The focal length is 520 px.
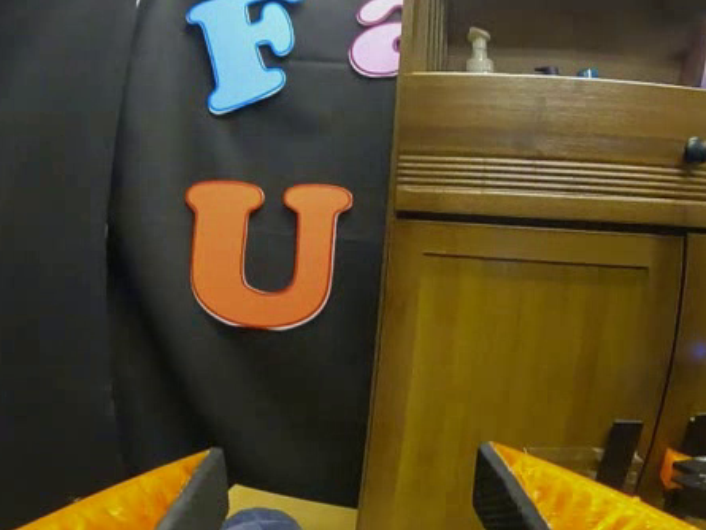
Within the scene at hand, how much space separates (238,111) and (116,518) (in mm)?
901

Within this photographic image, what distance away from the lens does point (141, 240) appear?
2.785ft

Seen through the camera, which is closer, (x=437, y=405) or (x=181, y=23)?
(x=437, y=405)

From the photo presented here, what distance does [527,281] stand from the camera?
412mm

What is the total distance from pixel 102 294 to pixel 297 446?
46.7 cm

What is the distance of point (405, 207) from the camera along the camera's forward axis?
43.0cm

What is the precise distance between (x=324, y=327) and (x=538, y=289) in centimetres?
51.3

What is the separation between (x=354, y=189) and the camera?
865mm

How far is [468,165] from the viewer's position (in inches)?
16.58

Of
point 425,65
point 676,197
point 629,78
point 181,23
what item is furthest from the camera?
point 181,23

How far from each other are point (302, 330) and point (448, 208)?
51.6 cm

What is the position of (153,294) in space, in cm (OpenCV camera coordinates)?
(-35.6, 6.4, 85.7)

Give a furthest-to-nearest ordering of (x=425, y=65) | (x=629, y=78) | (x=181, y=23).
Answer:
(x=181, y=23), (x=629, y=78), (x=425, y=65)

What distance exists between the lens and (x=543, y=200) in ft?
1.321

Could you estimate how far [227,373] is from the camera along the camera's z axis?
0.889 metres

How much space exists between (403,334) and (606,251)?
7.64 inches

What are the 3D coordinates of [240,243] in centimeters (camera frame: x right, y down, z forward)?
(-19.7, -4.1, 87.2)

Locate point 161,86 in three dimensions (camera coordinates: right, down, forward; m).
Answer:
(-0.365, -0.375, 0.853)

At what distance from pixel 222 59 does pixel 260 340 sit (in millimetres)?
607

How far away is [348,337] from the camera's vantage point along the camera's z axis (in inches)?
34.12

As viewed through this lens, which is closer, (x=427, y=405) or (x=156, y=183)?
(x=427, y=405)

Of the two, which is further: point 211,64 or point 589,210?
point 211,64

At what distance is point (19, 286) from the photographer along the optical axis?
65.3 centimetres
